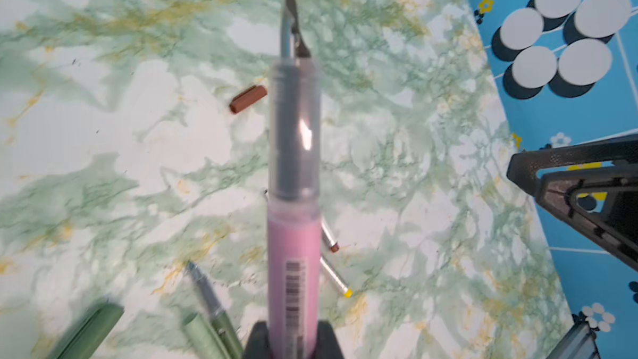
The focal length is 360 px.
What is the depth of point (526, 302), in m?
0.55
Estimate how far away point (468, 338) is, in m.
0.45
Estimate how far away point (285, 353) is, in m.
0.08
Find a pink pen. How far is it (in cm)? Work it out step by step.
Position in the image: (293, 237)
Endpoints: (266, 227), (322, 227)
Span in pixels = 322 - 266 = 56 px
Real span ≈ 1.2 cm
Distance from the camera = focal length · real span / span in pixels = 360 · 1.2 / 56 = 7.7 cm
